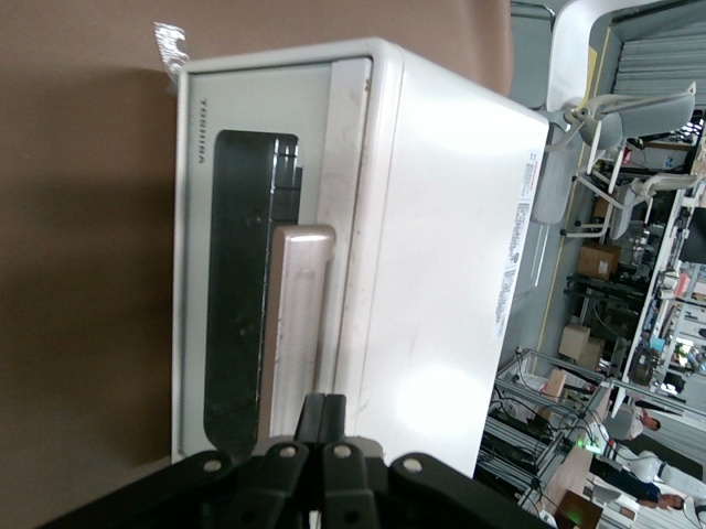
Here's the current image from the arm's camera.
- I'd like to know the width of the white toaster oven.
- That'd be about 163 millimetres.
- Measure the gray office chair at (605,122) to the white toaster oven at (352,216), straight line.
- 2005 millimetres or so.
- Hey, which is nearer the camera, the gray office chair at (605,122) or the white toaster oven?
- The white toaster oven is the nearer one.
